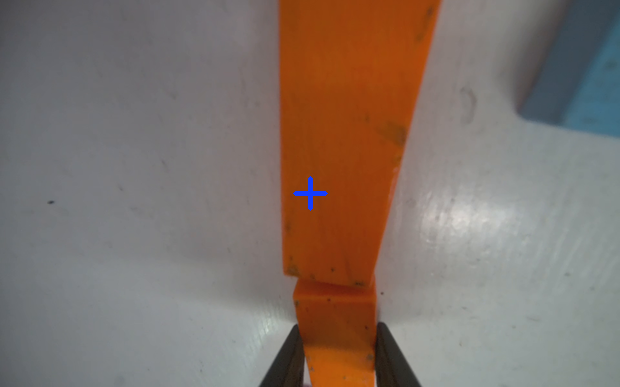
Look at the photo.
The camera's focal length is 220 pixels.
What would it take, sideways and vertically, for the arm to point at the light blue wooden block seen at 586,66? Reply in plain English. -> 4.9 centimeters to the right and 9.2 centimeters up, then it's aligned.
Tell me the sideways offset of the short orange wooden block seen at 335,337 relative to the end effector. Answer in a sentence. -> That's 0.2 centimeters to the right.
